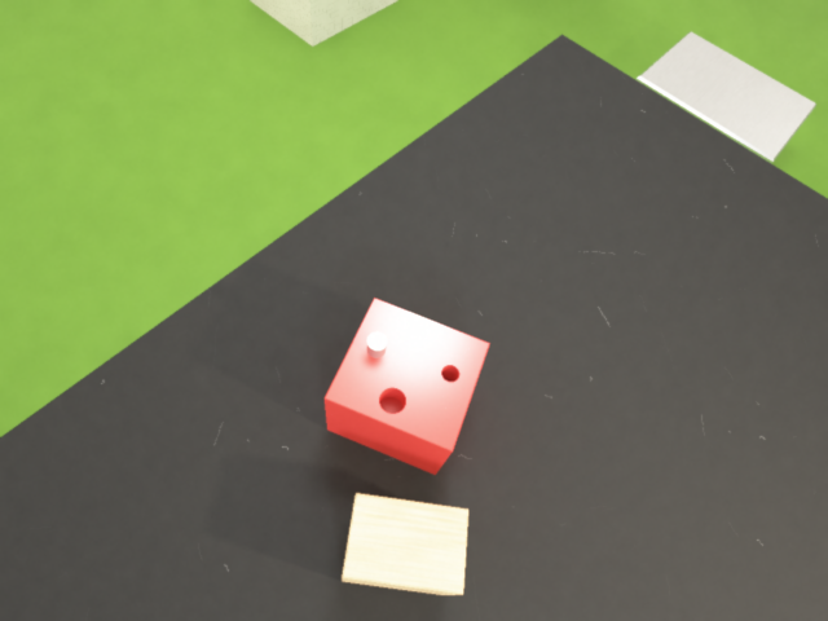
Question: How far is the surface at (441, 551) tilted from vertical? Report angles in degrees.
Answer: about 90°

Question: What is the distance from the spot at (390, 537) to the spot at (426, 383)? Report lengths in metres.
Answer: about 0.10 m

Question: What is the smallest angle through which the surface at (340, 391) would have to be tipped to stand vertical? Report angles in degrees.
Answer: about 90°

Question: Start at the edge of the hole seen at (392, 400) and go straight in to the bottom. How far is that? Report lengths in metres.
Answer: about 0.02 m

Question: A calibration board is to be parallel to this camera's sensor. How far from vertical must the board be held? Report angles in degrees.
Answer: about 61°

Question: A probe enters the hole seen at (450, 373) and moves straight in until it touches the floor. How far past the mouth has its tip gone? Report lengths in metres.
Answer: about 0.02 m

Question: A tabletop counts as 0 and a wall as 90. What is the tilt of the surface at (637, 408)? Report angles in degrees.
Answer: about 0°

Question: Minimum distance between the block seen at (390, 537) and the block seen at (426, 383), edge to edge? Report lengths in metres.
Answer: about 0.03 m

